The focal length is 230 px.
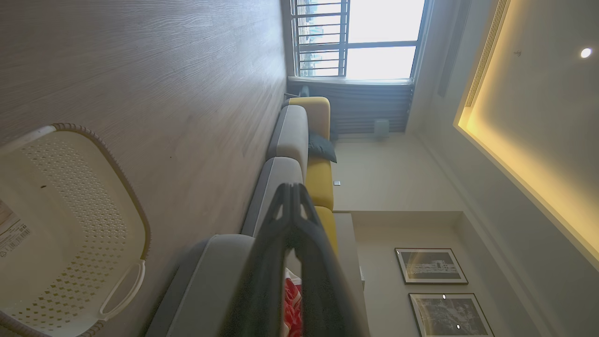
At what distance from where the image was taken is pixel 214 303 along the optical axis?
609 millimetres

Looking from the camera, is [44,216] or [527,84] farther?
[527,84]

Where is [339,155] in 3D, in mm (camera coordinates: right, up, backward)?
(671, 89, -3615)

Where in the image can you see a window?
(374, 46)

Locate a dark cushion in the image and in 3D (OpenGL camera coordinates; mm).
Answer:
(321, 147), at (319, 183, -2969)

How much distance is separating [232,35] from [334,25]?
2.906 meters

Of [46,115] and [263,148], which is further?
[263,148]

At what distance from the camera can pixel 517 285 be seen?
1.976m

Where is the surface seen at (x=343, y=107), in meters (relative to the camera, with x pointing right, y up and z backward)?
(0.829, 0.952, -4.060)

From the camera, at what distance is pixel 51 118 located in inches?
16.13

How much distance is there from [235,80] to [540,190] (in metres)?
3.061

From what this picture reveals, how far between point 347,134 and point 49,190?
4.152 meters

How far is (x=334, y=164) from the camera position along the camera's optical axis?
340.5 centimetres

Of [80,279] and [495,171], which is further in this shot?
[495,171]

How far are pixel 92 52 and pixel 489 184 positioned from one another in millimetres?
3574

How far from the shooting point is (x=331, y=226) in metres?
2.069

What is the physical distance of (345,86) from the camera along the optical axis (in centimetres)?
388.8

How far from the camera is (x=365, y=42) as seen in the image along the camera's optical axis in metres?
3.884

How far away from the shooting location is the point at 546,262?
1885 millimetres
